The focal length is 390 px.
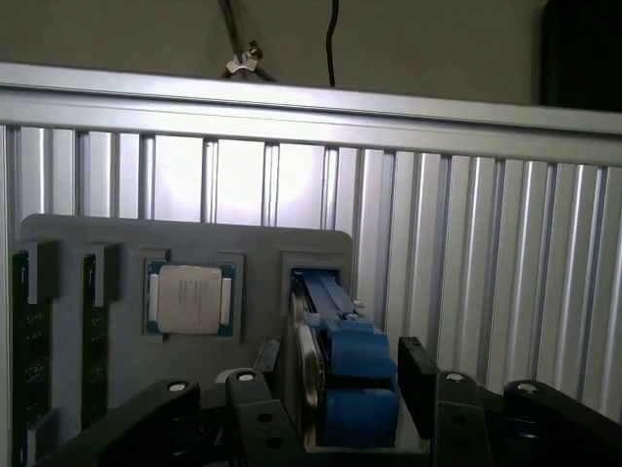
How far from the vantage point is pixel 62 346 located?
24.1 cm

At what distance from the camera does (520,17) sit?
970 mm

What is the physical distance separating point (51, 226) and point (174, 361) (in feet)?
0.37

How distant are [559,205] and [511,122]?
2.78 inches

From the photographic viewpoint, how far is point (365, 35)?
0.94 metres

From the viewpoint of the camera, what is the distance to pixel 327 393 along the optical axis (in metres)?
0.10

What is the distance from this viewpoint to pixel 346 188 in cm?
26.0

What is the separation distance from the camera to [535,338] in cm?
28.3

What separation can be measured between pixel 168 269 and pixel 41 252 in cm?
7.1

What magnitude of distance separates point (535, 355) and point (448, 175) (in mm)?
150

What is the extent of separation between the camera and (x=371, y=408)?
4.09 inches

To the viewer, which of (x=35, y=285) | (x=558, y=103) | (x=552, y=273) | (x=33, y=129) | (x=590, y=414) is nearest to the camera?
(x=590, y=414)

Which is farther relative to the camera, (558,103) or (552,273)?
(558,103)

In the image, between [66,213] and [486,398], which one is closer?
[486,398]

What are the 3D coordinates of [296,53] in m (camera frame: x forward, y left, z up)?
(0.936, 0.035, 0.434)

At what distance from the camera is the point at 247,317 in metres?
0.25

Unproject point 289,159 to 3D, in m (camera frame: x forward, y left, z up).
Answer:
(0.255, 0.014, 0.048)
